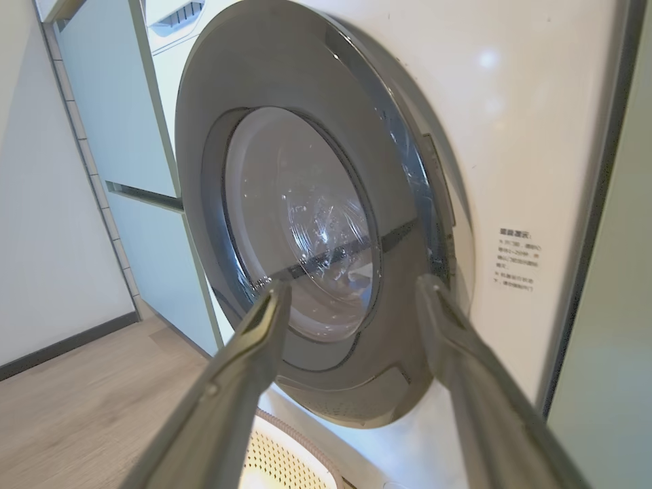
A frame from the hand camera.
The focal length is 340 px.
The distance from the camera to the spot at (506, 70) is 194 mm.
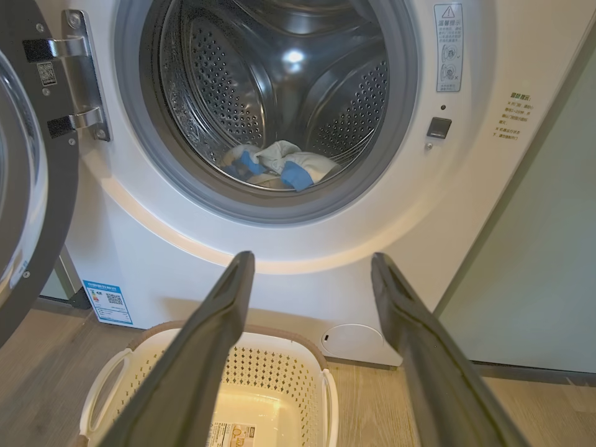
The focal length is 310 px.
The distance from the camera to the spot at (587, 27) is 242 mm.
